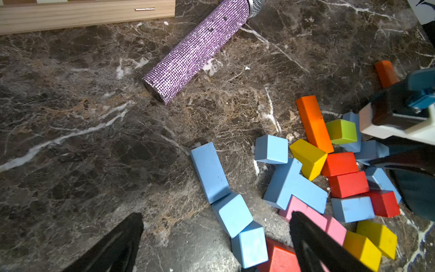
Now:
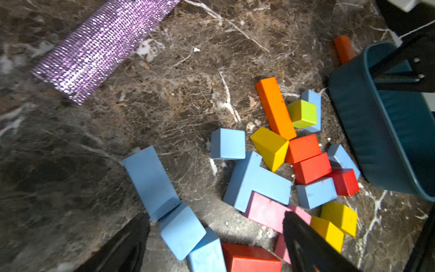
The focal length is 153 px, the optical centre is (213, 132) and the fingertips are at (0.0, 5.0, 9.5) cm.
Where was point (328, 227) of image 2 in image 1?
[364, 243]
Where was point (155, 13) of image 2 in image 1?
[222, 40]
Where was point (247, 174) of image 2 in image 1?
[289, 177]
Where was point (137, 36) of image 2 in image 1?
[209, 57]
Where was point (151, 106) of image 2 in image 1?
[210, 111]
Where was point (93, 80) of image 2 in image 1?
[177, 88]
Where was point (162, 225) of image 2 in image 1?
[217, 207]
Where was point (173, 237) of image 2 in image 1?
[228, 216]
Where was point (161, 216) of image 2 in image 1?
[214, 200]
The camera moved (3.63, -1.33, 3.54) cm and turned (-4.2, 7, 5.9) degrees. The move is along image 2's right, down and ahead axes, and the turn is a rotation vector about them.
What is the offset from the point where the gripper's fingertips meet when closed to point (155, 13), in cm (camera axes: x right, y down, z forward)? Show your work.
Same point in image 1: (222, 40)
Lens distortion: small
With the camera's turn undone = (222, 40) rotated by (4.2, -7, -5.9) degrees = (193, 24)
Parallax in x = 193 - 155 = 38 px
Pixels from centre = 193 - 213 = -20 px
Depth = (focal length · move right - pixels from centre · move ahead) / parallax = (153 · 3.63 - (-20) · 3.54) / 38 = (555.39 - (-70.8)) / 38 = 626.19 / 38 = 16.5 cm
Right of the camera ≈ -6.2 cm
Down from the camera ≈ -12.0 cm
From the fingertips = (right, down, depth) - fingertips = (-6.2, -12.0, 16.5) - (0.0, 5.0, 9.5) = (-6.2, -17.0, 7.0) cm
Between the fingers? no
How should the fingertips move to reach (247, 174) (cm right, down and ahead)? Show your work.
Same point in image 1: (289, 177)
Lens distortion: small
With the camera's turn undone = (289, 177) rotated by (4.2, -7, -5.9) degrees = (269, 157)
Parallax in x = 269 - 247 = 22 px
Pixels from centre = 269 - 213 = 56 px
Depth = (focal length · move right - pixels from centre · move ahead) / parallax = (153 · 3.63 - 56 · 3.54) / 22 = (555.39 - 198.24) / 22 = 357.15 / 22 = 16.2 cm
Right of the camera ≈ 3.6 cm
Down from the camera ≈ 4.2 cm
From the fingertips = (right, down, depth) - fingertips = (3.6, 4.2, 16.2) - (0.0, 5.0, 9.5) = (3.6, -0.8, 6.7) cm
Between the fingers? no
